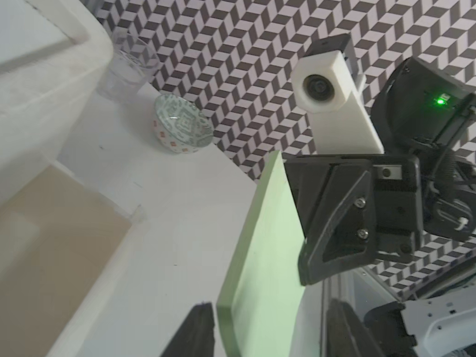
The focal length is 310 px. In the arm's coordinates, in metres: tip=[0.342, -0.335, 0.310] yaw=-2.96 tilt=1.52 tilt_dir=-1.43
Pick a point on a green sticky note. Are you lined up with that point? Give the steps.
Green sticky note: at (261, 294)
Where the gripper would land if lowered straight down: (249, 320)
Gap right in the picture: about 0.010 m
Gap up in the picture: about 0.015 m
Picture right, in the arm's axes = (cos(yaw), sin(yaw)) = (cos(-2.96), sin(-2.96)) = (-0.984, -0.181)
Picture up, in the arm's axes = (-sin(yaw), cos(yaw)) = (0.181, -0.984)
Move = gap right * picture right + gap up * picture up = 0.010 * (-0.984, -0.181) + 0.015 * (0.181, -0.984) = (-0.007, -0.017) m
New position = tip + move = (0.342, -0.335) + (-0.007, -0.017) = (0.335, -0.352) m
Distance to move = sqrt((-0.007)^2 + (-0.017)^2) = 0.018 m
Lined up (within 0.02 m)? 0.018 < 0.02, so yes
